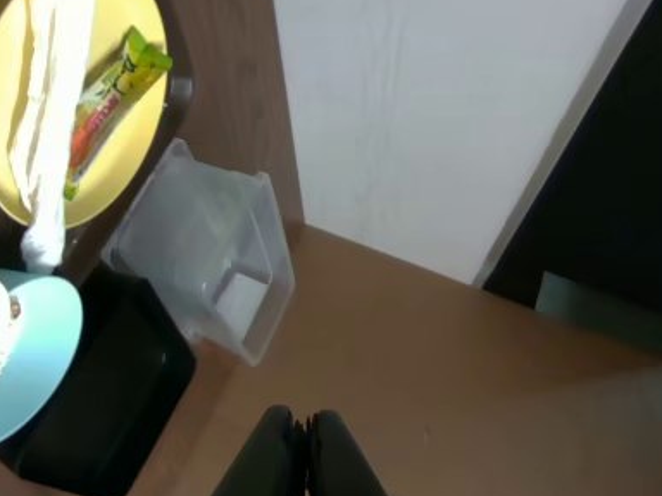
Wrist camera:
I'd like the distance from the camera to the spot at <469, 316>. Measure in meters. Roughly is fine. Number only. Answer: 1.08
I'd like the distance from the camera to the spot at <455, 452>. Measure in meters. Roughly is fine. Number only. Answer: 0.98
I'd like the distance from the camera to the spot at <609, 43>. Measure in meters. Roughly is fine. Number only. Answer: 0.53
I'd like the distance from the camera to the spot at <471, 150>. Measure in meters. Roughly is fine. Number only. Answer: 0.75
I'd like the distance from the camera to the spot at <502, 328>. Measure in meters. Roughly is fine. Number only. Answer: 1.07
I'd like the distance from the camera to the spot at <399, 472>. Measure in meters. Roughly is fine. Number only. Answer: 0.97
